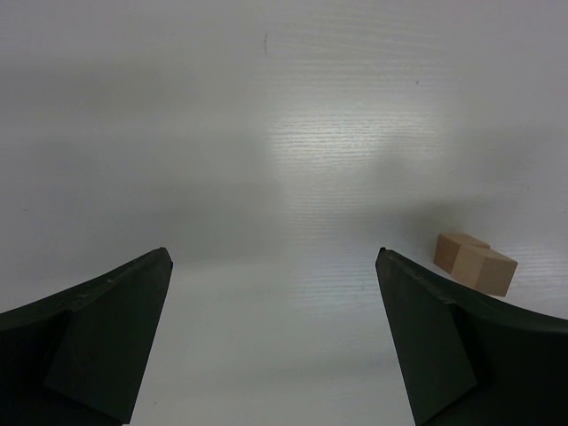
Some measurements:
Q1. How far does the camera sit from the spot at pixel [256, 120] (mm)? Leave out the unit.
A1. 261

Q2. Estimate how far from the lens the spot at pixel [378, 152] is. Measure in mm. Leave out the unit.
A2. 283

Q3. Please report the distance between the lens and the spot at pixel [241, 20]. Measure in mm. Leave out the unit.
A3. 244

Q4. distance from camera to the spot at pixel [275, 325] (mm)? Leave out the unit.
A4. 304

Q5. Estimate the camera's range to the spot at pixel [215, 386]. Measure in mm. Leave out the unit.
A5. 309

